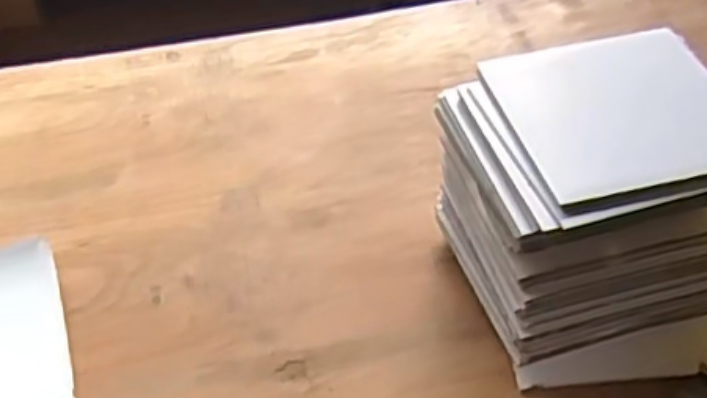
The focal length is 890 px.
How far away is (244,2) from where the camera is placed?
2.29 meters

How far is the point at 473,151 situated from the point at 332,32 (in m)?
0.39

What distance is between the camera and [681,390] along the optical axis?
0.61 metres

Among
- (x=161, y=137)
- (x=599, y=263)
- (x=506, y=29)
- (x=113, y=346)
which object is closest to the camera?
(x=599, y=263)

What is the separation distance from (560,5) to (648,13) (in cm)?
9.4

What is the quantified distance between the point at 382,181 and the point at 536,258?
222 millimetres

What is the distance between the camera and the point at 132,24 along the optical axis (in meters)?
2.30

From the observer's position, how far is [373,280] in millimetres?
708

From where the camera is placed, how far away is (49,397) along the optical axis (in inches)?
24.77

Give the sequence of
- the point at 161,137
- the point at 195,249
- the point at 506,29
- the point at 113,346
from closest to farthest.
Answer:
the point at 113,346
the point at 195,249
the point at 161,137
the point at 506,29

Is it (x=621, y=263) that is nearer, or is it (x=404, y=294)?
(x=621, y=263)

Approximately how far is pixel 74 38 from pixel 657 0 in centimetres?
170.6

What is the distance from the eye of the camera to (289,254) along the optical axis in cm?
73.5

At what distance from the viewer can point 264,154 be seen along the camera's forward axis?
2.704ft

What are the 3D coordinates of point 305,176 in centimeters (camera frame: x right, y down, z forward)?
(-4.3, -2.0, 79.8)

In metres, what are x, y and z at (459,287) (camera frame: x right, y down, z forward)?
(0.083, 0.069, 0.698)

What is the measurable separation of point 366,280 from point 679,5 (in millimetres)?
496

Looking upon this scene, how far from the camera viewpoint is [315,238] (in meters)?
0.74

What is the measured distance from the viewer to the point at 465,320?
2.214 ft

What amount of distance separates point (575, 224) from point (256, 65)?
467 millimetres

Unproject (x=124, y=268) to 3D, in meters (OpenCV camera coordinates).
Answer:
(-0.187, 0.056, 0.724)

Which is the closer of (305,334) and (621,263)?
(621,263)

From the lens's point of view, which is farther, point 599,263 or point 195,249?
point 195,249
